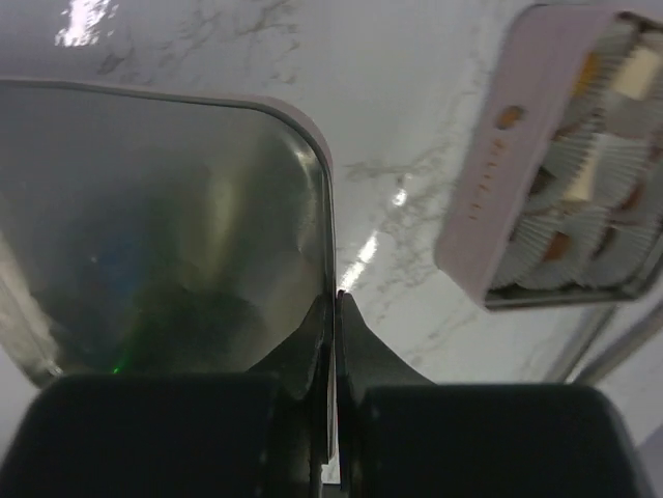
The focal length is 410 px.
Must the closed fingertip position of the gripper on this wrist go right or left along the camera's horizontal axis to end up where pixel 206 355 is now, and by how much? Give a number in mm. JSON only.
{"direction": "left", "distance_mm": 58}

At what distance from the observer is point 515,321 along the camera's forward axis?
1.243ft

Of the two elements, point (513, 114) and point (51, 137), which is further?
point (513, 114)

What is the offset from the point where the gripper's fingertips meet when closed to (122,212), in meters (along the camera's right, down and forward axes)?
(-0.082, -0.034, 0.009)

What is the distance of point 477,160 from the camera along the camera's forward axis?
0.843ft

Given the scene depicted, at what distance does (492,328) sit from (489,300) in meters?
0.11

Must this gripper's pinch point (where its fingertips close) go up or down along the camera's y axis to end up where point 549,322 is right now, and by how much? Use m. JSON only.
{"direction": "down", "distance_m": 0.053}

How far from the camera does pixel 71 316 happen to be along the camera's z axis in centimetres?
19.5

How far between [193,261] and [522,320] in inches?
12.90

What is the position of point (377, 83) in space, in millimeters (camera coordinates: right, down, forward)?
(22, -92, 224)

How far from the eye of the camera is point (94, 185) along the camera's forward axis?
15.6 cm

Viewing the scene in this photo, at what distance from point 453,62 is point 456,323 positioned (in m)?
0.21

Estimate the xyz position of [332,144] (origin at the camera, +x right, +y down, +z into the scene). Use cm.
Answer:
(-0.3, -6.0, 23.3)

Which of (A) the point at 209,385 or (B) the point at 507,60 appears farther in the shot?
(B) the point at 507,60

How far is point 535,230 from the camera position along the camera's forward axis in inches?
11.16

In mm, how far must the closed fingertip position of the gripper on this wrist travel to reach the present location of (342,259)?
127

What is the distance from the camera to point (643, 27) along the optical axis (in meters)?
0.22

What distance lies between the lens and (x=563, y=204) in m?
0.27

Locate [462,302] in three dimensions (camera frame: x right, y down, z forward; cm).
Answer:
(10.5, 4.4, 34.0)

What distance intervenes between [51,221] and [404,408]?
18.8 centimetres

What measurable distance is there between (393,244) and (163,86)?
0.17m

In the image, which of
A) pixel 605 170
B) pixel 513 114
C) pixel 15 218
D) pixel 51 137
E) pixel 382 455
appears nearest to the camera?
pixel 382 455

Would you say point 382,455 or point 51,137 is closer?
point 382,455

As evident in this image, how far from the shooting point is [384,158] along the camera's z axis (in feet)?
0.81

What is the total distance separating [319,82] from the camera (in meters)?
0.21

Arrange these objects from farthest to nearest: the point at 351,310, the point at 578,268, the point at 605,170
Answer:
the point at 578,268
the point at 605,170
the point at 351,310
